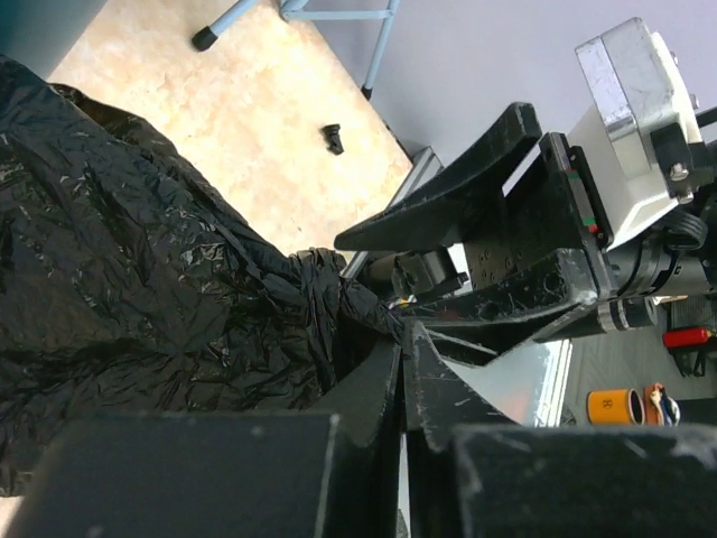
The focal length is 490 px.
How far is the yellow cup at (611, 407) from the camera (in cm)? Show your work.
Physical span ≈ 35.1 cm
Edges: (586, 407), (642, 407)
Span in the image = 642 - 586 = 56 px
Distance = focal length × physical span / span in the image = 490 × 35.1 / 56 = 307.1 cm
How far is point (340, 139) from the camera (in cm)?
69.8
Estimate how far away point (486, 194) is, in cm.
24.1
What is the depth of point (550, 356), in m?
1.043
